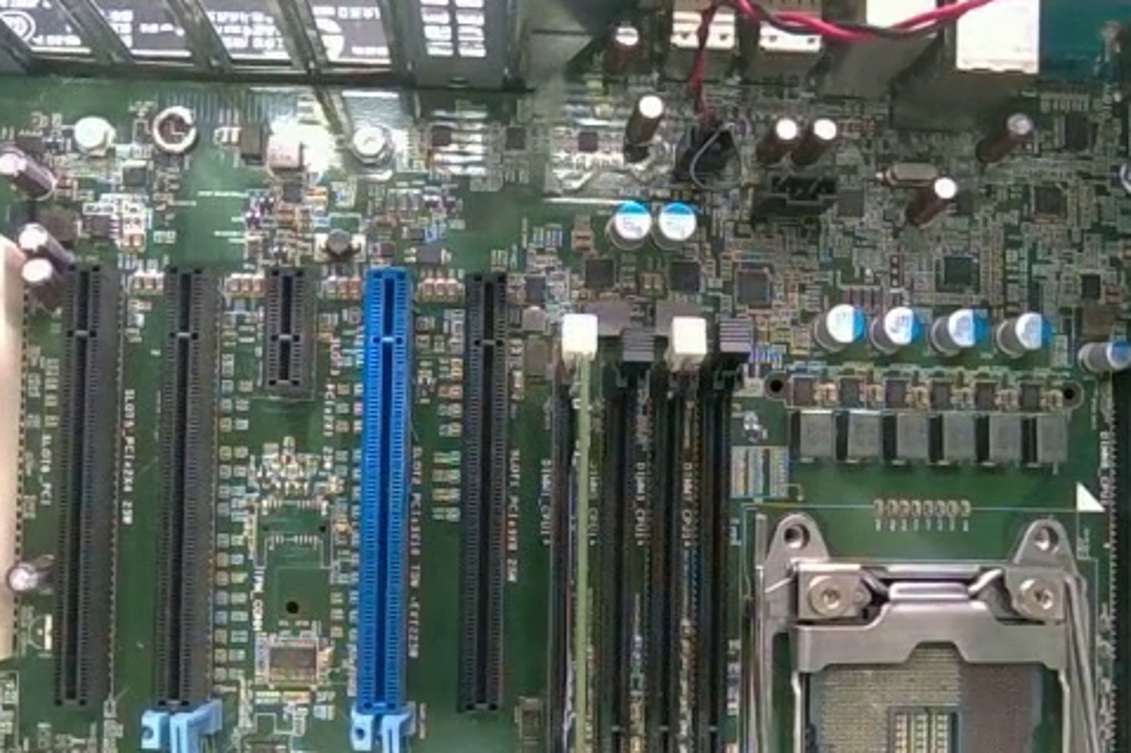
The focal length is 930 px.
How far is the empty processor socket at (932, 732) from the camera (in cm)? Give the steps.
Actual size ≈ 7.4 cm
Edge pixels: (744, 732), (1080, 732)
Size in the image = 1080 - 744 = 336 px
Distance from the camera = focal length * actual size / size in the image = 930 * 7.4 / 336 = 20.5 cm
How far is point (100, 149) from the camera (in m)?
0.196
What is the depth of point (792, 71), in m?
0.197
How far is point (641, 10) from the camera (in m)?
0.194
